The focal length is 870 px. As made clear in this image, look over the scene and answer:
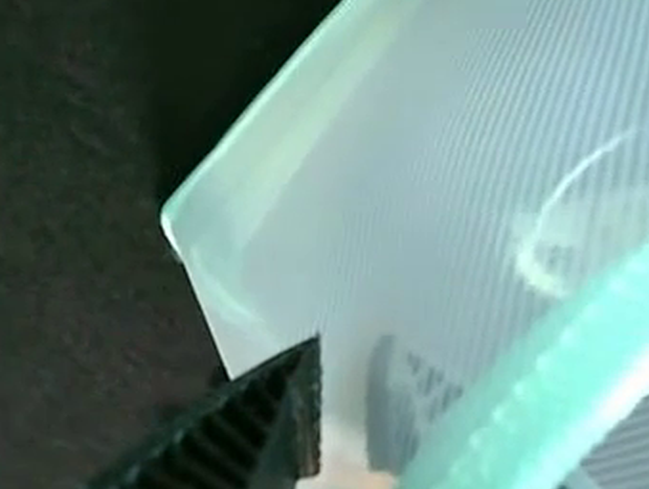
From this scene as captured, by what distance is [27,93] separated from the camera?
9.70 inches

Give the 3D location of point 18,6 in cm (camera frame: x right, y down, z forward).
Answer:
(-8.2, -6.4, 24.1)

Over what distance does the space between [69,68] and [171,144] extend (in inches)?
1.34

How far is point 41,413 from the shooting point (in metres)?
0.266

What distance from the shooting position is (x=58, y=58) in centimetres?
24.6

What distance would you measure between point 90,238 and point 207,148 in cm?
4.2

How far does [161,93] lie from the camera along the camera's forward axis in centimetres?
25.3

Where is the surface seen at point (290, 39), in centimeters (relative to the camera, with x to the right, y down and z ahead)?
(-1.0, -6.0, 25.6)

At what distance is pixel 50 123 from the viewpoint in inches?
9.81

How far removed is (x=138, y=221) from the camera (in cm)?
25.9

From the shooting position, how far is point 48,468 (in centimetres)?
27.0

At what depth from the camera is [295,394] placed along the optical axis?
12.7cm

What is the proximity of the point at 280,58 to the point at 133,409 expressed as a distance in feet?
0.377

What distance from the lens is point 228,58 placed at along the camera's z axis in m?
0.254

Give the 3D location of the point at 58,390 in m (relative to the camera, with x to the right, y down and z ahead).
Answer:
(-0.079, 0.043, 0.266)
